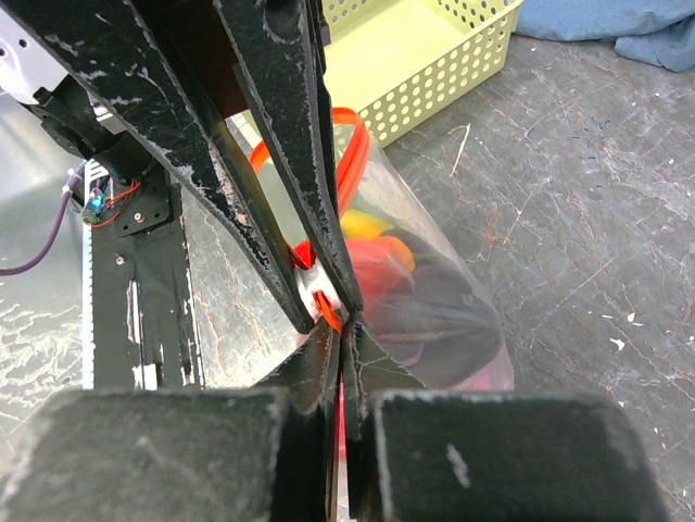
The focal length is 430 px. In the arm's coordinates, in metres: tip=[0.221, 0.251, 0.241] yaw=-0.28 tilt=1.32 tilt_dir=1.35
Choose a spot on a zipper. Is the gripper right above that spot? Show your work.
Zipper: at (324, 308)
Going straight down, the gripper lands at: (342, 310)
Gap right in the picture ≈ 0.002 m
Gap up in the picture ≈ -0.010 m
Picture right, in the arm's axes = (cos(yaw), sin(yaw)) = (cos(-0.28), sin(-0.28)) = (0.961, -0.276)
Picture up, in the arm's axes = (-sin(yaw), cos(yaw)) = (0.276, 0.961)
Move = gap right × picture right + gap up × picture up = 0.002 × (0.961, -0.276) + (-0.010) × (0.276, 0.961) = (-0.001, -0.010) m
New position = tip + move = (0.221, 0.251) + (-0.001, -0.010) = (0.220, 0.241) m
Length of the move = √((-0.001)² + (-0.010)²) = 0.010 m
Lined up (within 0.02 m)? 0.010 < 0.02, so yes
